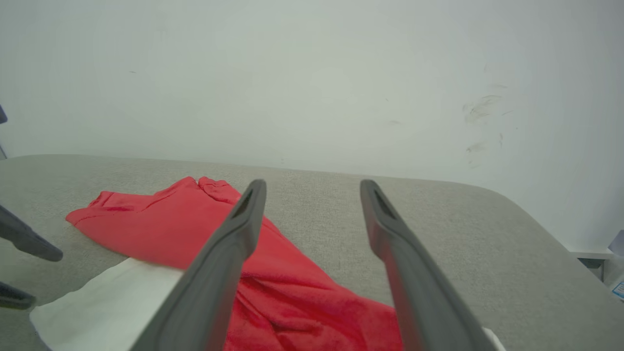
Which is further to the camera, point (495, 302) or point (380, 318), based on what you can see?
point (495, 302)

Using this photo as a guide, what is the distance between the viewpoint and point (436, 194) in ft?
1.337

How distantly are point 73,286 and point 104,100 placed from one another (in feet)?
2.002

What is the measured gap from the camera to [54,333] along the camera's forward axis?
18.1 cm

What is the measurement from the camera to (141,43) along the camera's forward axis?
0.554 m

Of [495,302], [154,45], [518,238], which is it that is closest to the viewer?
[495,302]

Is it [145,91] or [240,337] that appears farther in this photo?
[145,91]

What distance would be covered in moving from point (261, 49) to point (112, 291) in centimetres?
50.9

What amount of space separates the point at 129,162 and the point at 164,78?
236 mm

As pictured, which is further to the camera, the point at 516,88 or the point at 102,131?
the point at 102,131

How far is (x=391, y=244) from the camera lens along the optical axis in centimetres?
7.4

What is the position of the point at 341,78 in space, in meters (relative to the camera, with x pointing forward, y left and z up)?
(0.543, -0.071, 0.215)

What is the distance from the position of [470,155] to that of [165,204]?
0.655m

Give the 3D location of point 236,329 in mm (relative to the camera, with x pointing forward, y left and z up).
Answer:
(182, 58, -123)

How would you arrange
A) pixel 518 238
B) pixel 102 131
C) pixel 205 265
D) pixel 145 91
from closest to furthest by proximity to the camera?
pixel 205 265
pixel 518 238
pixel 145 91
pixel 102 131

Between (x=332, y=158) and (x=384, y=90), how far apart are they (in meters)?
0.205

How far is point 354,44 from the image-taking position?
1.677 feet

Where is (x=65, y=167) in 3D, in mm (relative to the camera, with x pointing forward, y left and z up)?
(446, 481, 10)

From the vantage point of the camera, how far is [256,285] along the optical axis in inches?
8.15

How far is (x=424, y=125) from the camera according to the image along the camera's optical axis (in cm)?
56.7

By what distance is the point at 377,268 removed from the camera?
0.254m

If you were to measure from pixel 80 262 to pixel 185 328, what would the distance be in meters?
0.293

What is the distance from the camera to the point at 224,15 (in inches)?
20.15
